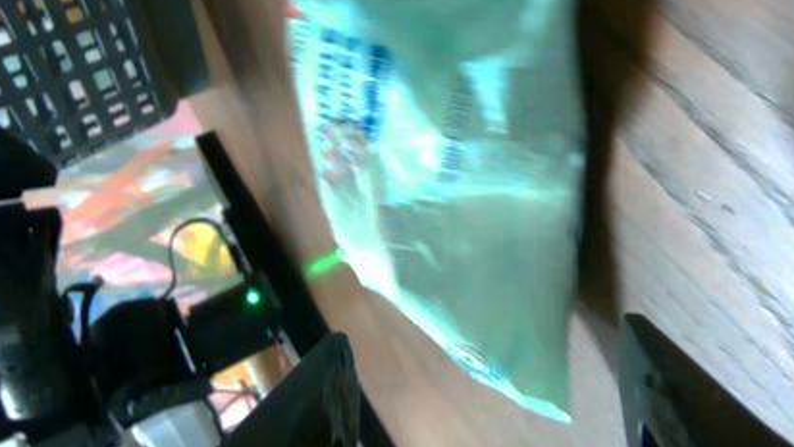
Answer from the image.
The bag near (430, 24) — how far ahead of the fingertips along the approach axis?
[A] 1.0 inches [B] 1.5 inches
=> B
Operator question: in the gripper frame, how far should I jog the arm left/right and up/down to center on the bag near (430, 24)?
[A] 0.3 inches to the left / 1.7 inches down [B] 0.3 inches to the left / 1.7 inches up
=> B
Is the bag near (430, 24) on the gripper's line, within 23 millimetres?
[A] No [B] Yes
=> A
